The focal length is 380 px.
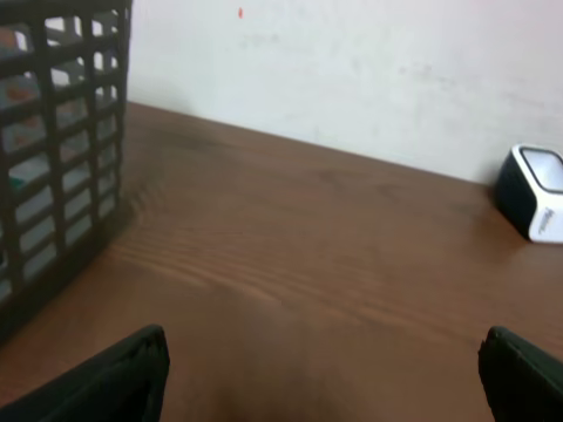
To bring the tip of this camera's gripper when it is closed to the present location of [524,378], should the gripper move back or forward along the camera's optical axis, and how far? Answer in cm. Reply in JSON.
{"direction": "back", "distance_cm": 2.4}

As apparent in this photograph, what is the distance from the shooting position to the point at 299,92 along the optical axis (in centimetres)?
58.3

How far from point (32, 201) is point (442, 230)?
1.344 feet

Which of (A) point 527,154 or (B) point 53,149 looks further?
(A) point 527,154

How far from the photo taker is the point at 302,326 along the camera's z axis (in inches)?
12.09

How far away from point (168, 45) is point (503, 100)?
0.505 metres

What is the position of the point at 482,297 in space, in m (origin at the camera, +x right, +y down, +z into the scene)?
(0.202, 0.086, 0.361)

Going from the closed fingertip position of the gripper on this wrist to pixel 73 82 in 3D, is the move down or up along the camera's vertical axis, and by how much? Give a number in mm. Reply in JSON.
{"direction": "up", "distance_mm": 108}

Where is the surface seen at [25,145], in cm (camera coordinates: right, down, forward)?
(-13.1, -3.4, 21.0)

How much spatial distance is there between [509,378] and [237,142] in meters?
0.533

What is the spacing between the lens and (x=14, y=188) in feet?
0.707

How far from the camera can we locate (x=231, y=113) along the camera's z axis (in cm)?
62.9

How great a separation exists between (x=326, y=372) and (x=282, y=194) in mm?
244

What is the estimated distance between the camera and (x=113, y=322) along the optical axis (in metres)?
0.290

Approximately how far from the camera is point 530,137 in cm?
53.4

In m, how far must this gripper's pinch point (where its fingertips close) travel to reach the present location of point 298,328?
0.218

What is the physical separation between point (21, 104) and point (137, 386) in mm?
172

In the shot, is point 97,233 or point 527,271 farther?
point 527,271

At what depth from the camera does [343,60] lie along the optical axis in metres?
0.544

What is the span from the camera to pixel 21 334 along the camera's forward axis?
0.273 metres

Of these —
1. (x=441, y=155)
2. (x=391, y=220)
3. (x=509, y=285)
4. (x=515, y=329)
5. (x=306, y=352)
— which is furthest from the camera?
(x=441, y=155)

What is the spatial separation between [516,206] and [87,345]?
501 mm

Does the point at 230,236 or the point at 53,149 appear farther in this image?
the point at 230,236

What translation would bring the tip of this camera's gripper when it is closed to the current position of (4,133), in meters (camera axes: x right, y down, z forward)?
(-0.150, -0.074, 0.114)

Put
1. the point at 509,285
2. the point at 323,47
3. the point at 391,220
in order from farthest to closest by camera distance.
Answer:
the point at 323,47, the point at 391,220, the point at 509,285

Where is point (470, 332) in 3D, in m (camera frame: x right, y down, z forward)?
(0.168, 0.108, 0.321)

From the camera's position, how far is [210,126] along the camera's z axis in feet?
2.025
